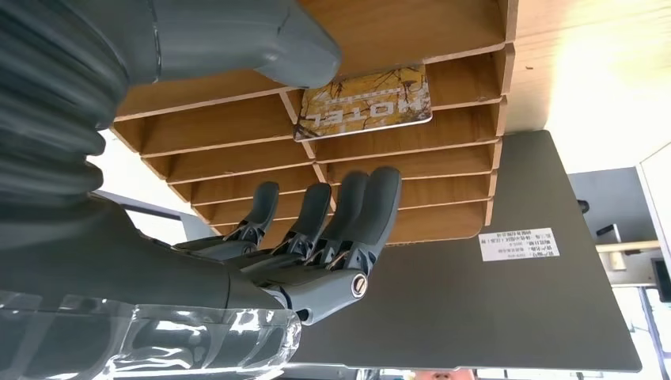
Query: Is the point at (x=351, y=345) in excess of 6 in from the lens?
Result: yep
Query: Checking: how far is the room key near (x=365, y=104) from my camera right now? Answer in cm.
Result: The distance between the lens and the room key near (x=365, y=104) is 13.1 cm.
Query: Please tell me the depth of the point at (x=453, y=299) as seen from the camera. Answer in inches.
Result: The depth of the point at (x=453, y=299) is 11.6 in.
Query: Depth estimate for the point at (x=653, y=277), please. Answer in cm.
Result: The camera is separated from the point at (x=653, y=277) by 205.9 cm.
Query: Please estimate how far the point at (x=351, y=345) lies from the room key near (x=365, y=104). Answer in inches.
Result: The distance separating the point at (x=351, y=345) and the room key near (x=365, y=104) is roughly 9.5 in.
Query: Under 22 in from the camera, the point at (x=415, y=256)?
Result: yep
